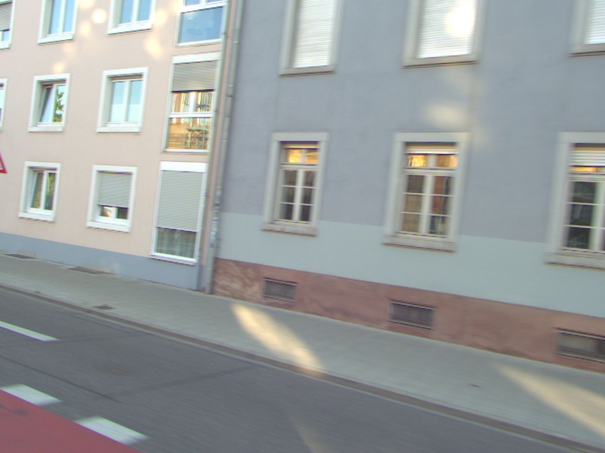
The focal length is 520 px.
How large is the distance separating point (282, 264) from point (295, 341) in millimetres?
3320

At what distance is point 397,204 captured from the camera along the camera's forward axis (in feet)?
34.0

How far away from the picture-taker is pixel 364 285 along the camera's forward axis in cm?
1042

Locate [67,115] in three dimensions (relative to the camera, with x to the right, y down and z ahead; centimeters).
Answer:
(-705, -318, 1527)

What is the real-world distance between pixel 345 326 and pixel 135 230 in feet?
21.7

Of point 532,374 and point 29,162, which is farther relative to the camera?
point 29,162

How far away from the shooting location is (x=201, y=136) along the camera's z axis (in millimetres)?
13011

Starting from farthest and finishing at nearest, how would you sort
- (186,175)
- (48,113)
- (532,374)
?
1. (48,113)
2. (186,175)
3. (532,374)

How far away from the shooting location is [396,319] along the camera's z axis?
10.1 meters

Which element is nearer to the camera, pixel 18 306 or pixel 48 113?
pixel 18 306

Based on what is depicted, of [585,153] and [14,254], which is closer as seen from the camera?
[585,153]

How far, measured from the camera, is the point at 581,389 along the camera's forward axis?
743 cm

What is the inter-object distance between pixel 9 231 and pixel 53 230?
220 cm

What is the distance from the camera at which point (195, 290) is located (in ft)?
40.8

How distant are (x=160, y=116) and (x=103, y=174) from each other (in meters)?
2.52

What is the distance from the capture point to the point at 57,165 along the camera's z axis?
50.2 feet

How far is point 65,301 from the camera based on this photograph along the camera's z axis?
937cm

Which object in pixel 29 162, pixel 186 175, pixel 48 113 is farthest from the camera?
pixel 48 113

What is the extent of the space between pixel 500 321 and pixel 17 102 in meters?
15.7

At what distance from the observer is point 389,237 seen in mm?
10229

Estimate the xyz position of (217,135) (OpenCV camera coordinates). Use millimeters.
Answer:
(-2072, -2120, 12568)

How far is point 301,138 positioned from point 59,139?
831 centimetres

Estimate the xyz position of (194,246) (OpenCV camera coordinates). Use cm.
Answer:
(-276, 49, 1304)
